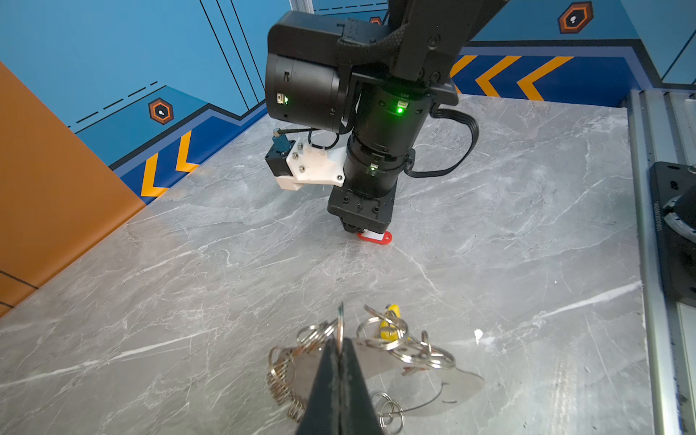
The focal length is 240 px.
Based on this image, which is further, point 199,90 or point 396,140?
point 199,90

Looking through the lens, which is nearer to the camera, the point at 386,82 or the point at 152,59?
the point at 386,82

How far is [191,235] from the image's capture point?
408mm

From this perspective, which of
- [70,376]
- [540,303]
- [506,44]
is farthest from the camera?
[506,44]

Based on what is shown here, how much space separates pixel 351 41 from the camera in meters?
0.155

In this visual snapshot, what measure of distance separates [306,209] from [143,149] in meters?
0.369

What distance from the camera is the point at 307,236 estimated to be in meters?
0.360

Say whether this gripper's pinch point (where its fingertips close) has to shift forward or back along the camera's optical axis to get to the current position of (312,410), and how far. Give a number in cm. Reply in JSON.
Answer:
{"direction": "back", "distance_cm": 3.2}

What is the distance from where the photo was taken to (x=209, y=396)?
9.84 inches

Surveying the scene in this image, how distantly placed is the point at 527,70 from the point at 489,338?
1.741 feet

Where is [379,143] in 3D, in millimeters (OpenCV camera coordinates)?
(33, -54, 201)

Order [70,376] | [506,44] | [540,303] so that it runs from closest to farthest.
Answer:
1. [540,303]
2. [70,376]
3. [506,44]

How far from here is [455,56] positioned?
0.462 ft

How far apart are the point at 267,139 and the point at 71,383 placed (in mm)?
470

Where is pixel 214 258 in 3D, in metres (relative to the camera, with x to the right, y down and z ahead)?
(-0.186, 0.064, 0.365)

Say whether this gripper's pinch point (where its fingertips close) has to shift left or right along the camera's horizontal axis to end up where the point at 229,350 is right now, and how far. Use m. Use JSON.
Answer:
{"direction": "left", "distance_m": 0.123}

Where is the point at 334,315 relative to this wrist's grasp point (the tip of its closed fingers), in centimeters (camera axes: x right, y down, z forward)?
(-0.5, 5.9, 18.5)

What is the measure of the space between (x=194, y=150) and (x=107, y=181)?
0.559 feet

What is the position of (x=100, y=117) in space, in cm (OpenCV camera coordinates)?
(-41.6, -15.7, 42.6)

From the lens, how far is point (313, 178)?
263 millimetres

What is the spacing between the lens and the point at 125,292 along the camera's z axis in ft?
1.168

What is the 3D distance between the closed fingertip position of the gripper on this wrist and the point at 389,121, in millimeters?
153

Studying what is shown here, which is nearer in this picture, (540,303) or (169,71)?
(540,303)

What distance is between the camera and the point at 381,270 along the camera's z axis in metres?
0.305

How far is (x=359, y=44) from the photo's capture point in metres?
0.155

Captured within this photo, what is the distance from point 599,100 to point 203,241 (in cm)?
76.2

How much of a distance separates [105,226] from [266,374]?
0.454 m
